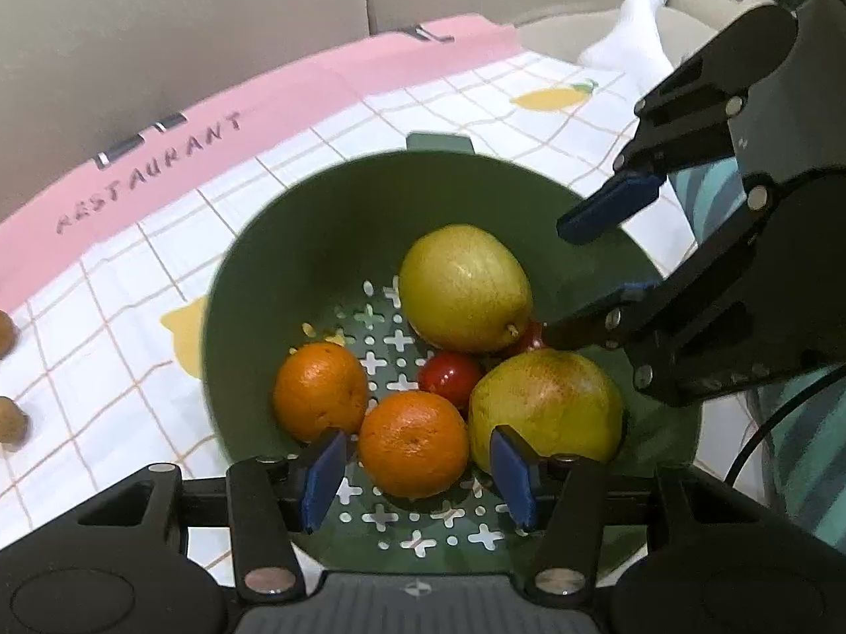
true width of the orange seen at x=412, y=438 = 1.8 in
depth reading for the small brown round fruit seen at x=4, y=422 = 7.5 in
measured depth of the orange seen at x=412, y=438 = 7.6 in
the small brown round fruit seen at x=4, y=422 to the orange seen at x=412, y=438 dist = 8.6 in
